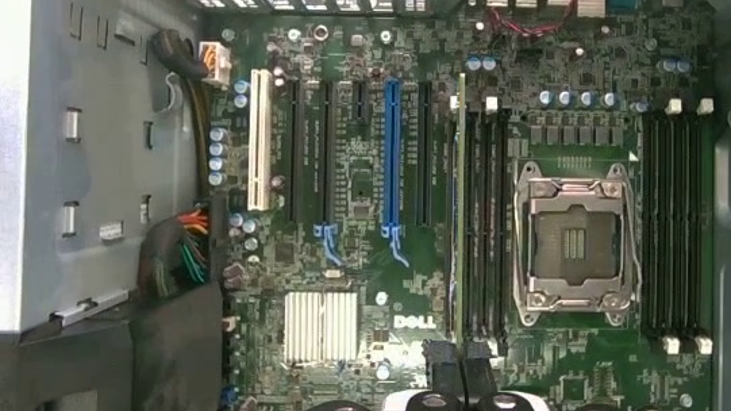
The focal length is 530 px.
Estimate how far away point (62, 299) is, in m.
0.210
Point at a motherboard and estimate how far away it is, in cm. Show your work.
Position in the image: (419, 134)
Opposite edges: (228, 219), (709, 216)
Size in pixels = √((709 - 228)² + (219 - 216)²) = 481 px
True size ≈ 30.5 cm
Distance = focal length · true size / size in pixels = 530 · 30.5 / 481 = 33.6 cm
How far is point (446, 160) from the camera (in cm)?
33.9
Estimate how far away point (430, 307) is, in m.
0.336
